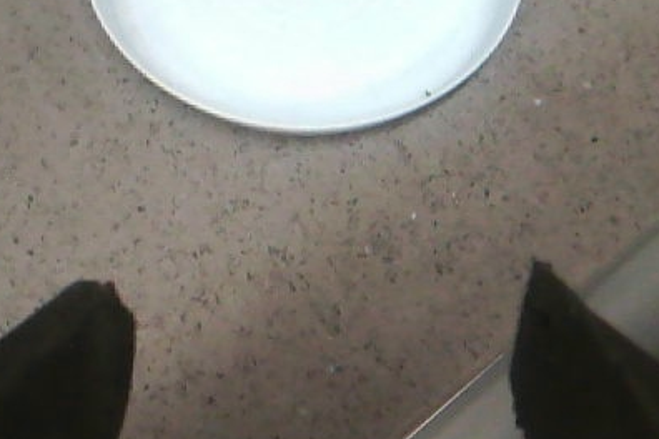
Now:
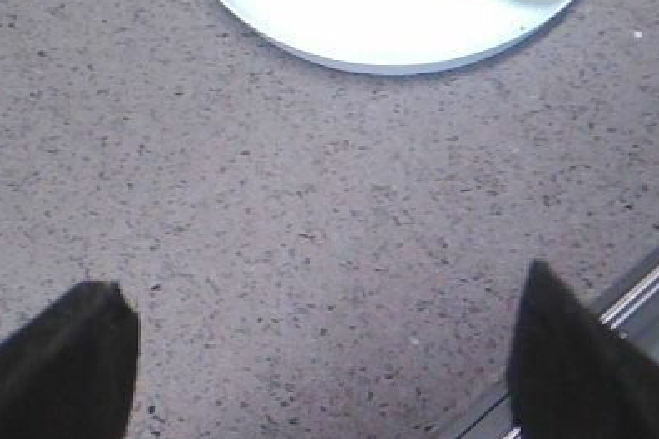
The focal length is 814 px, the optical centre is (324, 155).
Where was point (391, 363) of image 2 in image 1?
[278, 434]
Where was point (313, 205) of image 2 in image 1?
[209, 267]
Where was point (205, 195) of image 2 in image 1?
[96, 253]
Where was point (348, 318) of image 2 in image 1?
[237, 387]
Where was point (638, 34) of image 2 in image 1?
[537, 101]
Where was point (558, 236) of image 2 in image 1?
[448, 306]
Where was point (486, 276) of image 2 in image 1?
[377, 345]
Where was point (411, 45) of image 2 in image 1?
[316, 102]
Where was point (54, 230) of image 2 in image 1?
out of view
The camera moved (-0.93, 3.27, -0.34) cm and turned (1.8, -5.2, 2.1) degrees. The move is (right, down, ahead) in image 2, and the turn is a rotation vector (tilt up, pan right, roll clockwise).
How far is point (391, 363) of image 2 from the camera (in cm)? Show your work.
Same point in image 1: (278, 434)
Lens distortion: small
Corrected for the turn = (278, 434) rotated by (-1.8, 5.2, -2.1) degrees = (363, 463)
Disparity in y = 463 − 363 = 100 px
Pixels from centre = 463 − 155 = 308 px
Depth = (focal length × move down − pixels from centre × move ahead) / disparity = (814 × 3.27 − 308 × (-0.34)) / 100 = (2661.78 − (-104.72)) / 100 = 2766.5 / 100 = 27.7 cm
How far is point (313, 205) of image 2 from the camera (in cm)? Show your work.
Same point in image 1: (209, 267)
Lens distortion: small
Corrected for the turn = (209, 267) rotated by (-1.8, 5.2, -2.1) degrees = (288, 295)
Disparity in y = 295 − 205 = 90 px
Pixels from centre = 295 − 155 = 140 px
Depth = (focal length × move down − pixels from centre × move ahead) / disparity = (814 × 3.27 − 140 × (-0.34)) / 90 = (2661.78 − (-47.6)) / 90 = 2709.38 / 90 = 30.1 cm
